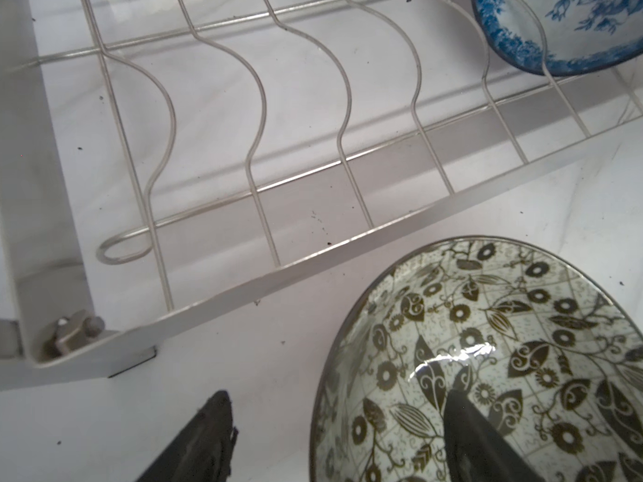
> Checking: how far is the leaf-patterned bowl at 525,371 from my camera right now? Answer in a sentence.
Measured from the camera, the leaf-patterned bowl at 525,371 is 13.2 centimeters away.
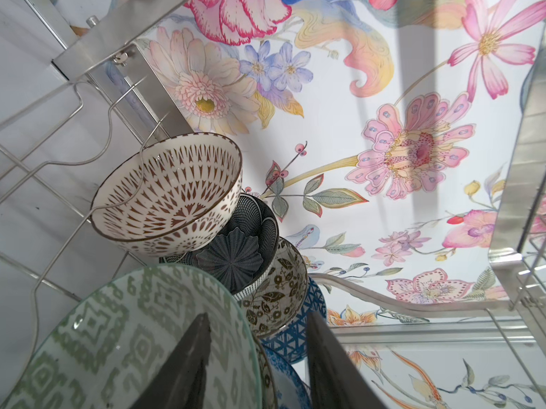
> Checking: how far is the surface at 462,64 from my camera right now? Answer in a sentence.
Measured from the camera, the surface at 462,64 is 25.0 centimeters away.
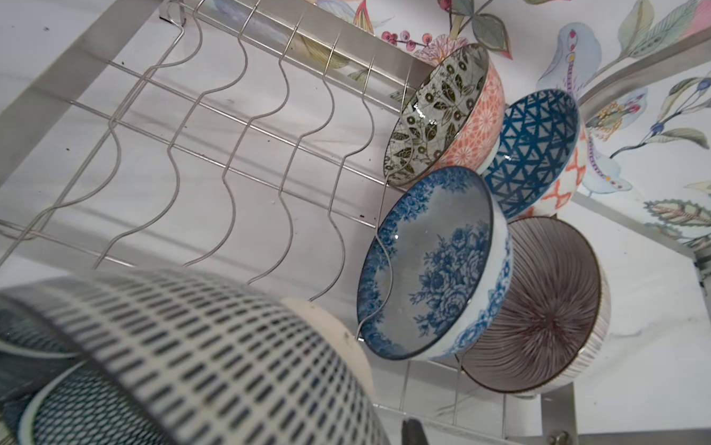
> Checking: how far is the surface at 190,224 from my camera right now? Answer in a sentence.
Measured from the camera, the surface at 190,224 is 26.8 centimeters away.
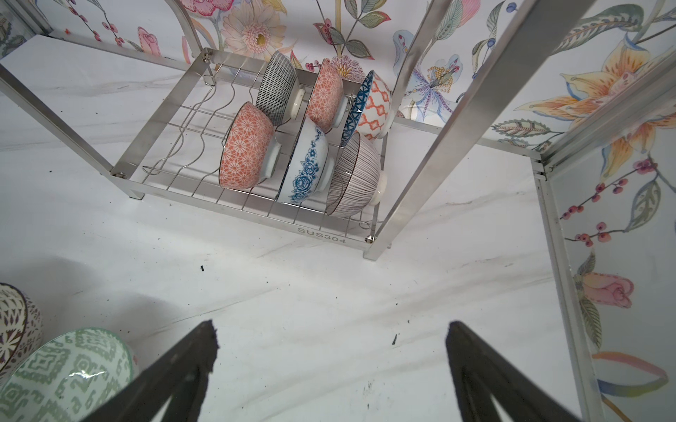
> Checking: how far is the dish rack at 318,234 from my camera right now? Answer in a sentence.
Measured from the camera, the dish rack at 318,234 is 31.4 centimeters away.
